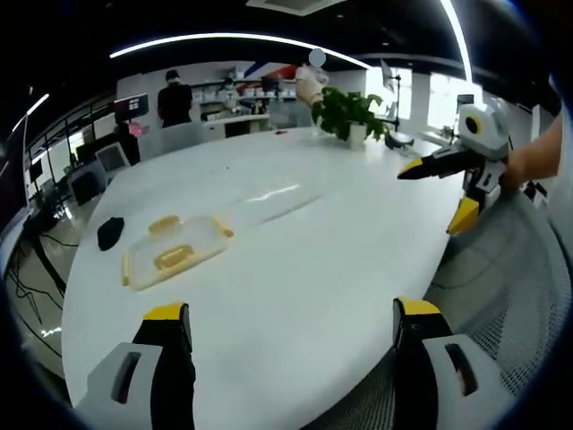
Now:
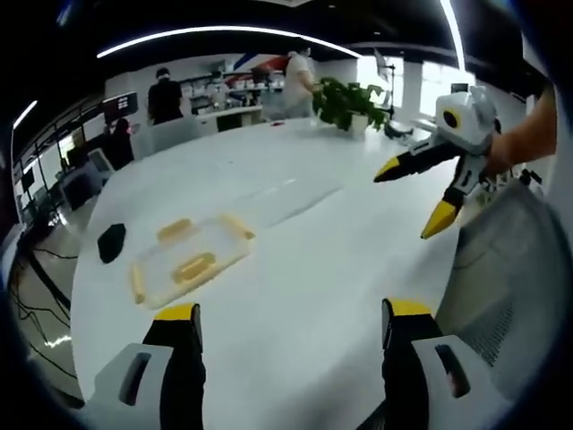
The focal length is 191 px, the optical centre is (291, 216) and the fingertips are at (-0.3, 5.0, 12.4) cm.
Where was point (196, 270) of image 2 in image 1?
[176, 260]
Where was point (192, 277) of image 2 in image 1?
[172, 265]
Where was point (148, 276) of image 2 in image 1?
[135, 262]
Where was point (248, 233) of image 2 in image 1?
[228, 231]
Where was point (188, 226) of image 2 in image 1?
[176, 221]
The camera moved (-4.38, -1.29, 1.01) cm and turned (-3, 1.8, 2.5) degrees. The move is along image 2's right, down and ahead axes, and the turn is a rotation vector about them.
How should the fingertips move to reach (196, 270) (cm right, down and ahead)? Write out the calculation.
Match in image 1: (176, 260)
Lens distortion: too large to triangulate
Depth ≈ 20.3 cm
Right of the camera ≈ -11.4 cm
Down from the camera ≈ 6.6 cm
Offset = (right, down, depth) − fingertips = (-11.4, 6.6, 20.3) − (-0.3, 5.0, 12.4) = (-11.1, 1.6, 7.9) cm
Is that point where the fingertips would close? no
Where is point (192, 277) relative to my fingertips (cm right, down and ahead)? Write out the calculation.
Match in image 1: (172, 265)
Lens distortion: too large to triangulate
Depth ≈ 20.0 cm
Right of the camera ≈ -12.0 cm
Down from the camera ≈ 7.3 cm
Offset = (right, down, depth) − fingertips = (-12.0, 7.3, 20.0) − (-0.3, 5.0, 12.4) = (-11.7, 2.3, 7.6) cm
Is that point where the fingertips would close? no
